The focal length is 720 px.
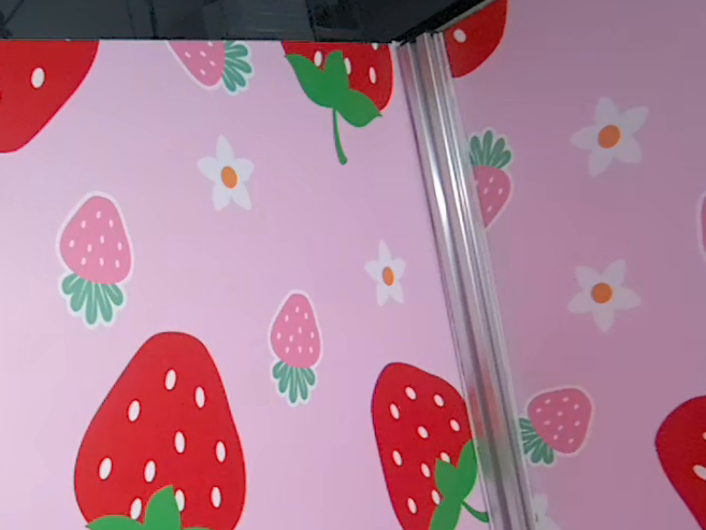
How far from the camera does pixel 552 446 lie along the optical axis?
84.7 centimetres

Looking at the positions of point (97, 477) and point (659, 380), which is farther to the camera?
point (659, 380)

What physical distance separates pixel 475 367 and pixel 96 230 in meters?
0.476

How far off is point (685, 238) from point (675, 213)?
0.070 feet

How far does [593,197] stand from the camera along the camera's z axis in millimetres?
803

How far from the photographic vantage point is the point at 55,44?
543 millimetres

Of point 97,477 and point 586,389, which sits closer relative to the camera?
point 97,477

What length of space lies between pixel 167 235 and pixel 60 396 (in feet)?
0.526

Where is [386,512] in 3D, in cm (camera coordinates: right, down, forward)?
(3.3, 23.0, 73.8)

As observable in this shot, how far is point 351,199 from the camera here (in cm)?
77.8

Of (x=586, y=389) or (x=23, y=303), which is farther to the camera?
(x=586, y=389)

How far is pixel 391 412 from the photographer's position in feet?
2.526

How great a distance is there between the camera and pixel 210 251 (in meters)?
0.623

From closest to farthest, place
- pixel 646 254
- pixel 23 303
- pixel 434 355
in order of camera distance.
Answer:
pixel 23 303 → pixel 646 254 → pixel 434 355

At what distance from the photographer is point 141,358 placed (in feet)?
1.800

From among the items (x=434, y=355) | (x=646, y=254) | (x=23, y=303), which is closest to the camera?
(x=23, y=303)

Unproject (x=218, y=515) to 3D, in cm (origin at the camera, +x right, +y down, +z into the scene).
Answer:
(-10.6, 19.3, 57.7)

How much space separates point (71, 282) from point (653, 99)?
52.1 centimetres

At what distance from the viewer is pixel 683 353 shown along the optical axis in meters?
0.771

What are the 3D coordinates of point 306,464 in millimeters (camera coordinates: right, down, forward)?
(-41, 171, 666)

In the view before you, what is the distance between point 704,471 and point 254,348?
16.67 inches

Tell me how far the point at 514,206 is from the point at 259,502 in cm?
40.0

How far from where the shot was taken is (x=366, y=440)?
0.735 metres
